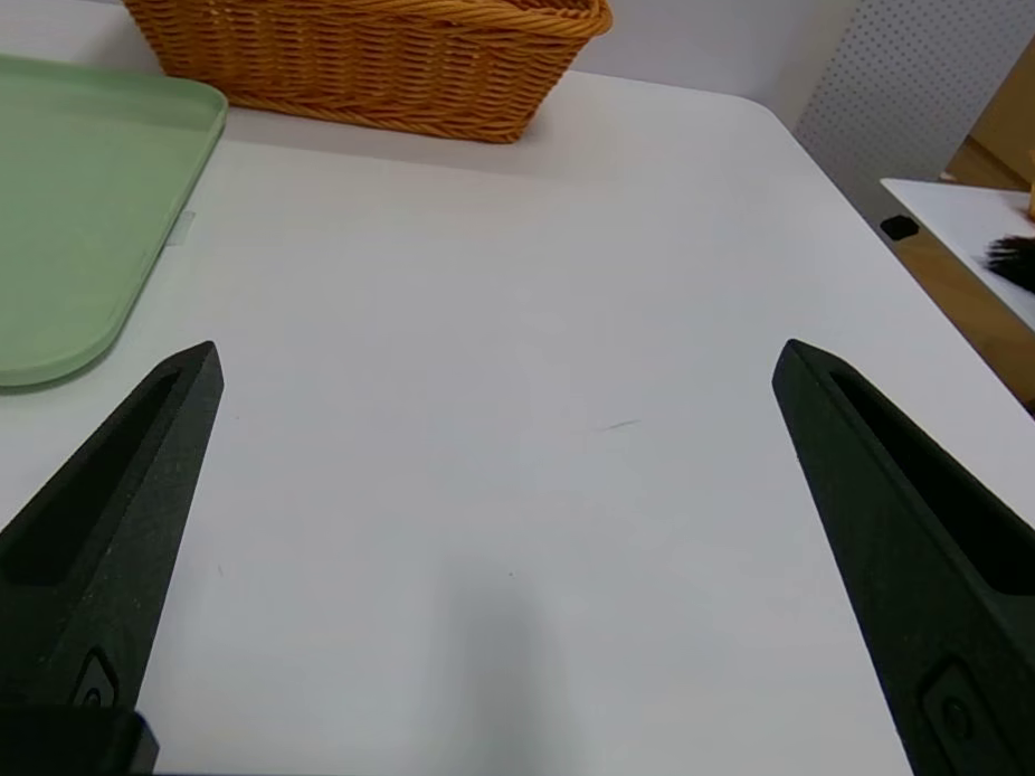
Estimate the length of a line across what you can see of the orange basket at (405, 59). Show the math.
Physical span ≈ 24.4 cm
Opposite edges: (161, 65), (568, 65)
Span in the image = 568 − 161 = 407 px
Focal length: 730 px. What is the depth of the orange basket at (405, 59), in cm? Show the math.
Depth = focal length × physical span ÷ span in the image = 730 × 24.4 ÷ 407 = 43.8 cm
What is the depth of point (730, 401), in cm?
31.0
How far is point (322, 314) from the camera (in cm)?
31.5
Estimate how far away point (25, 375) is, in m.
0.254
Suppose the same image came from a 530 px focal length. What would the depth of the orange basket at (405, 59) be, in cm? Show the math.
Depth = focal length × physical span ÷ span in the image = 530 × 24.4 ÷ 407 = 31.8 cm
